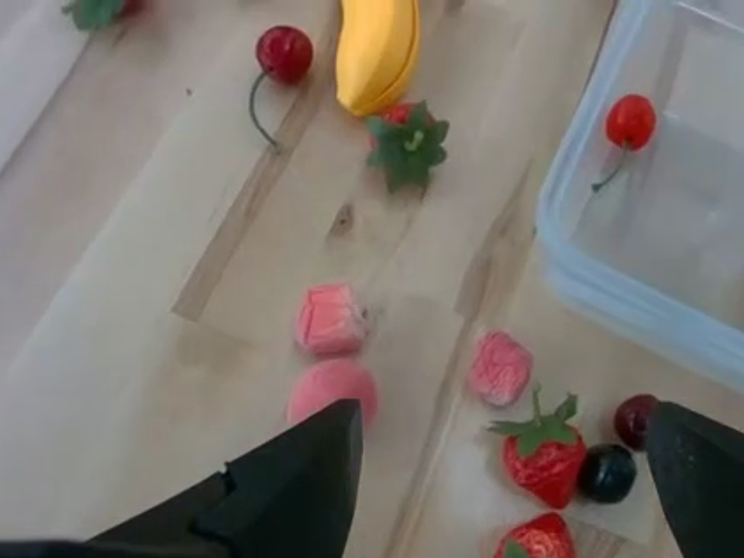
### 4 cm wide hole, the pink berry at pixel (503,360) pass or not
yes

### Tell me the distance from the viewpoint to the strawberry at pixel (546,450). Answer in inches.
8.4 in

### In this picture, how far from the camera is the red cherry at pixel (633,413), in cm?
23.4 cm

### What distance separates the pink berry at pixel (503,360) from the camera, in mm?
232 mm

